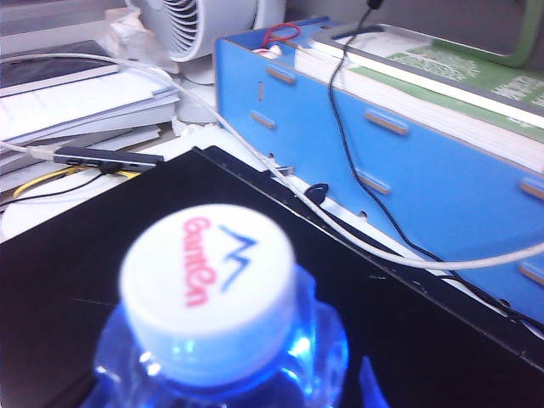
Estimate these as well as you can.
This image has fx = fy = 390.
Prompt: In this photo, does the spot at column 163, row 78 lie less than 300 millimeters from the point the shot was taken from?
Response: no

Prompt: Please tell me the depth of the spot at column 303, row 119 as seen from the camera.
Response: The spot at column 303, row 119 sits about 40.2 centimeters away.

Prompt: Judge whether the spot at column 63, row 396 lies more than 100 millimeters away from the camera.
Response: yes

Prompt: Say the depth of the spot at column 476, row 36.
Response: 41.3 centimeters or so.

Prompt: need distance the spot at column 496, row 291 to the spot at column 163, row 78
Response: Best guess: 51.6 centimeters.

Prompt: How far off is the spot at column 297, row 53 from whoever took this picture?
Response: About 40.1 centimeters.

